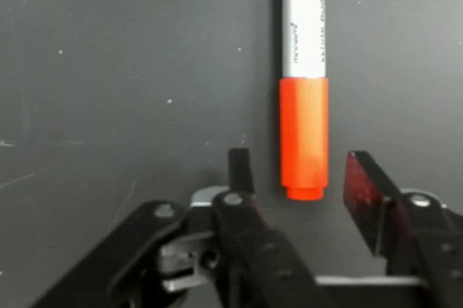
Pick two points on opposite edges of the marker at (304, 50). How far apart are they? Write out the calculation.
Real span ≈ 1.7 cm
Endpoints: (283, 51), (325, 50)
Apparent span = √((325 − 283)² + (51 − 50)²) = 42 px
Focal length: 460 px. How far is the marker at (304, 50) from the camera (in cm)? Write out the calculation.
Depth = focal length × real span / apparent span = 460 × 1.7 / 42 = 18.6 cm
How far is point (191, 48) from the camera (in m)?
0.188
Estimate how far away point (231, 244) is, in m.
0.102
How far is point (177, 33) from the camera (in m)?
0.187
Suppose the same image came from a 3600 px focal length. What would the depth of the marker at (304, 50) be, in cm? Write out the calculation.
Depth = focal length × real span / apparent span = 3600 × 1.7 / 42 = 145.7 cm
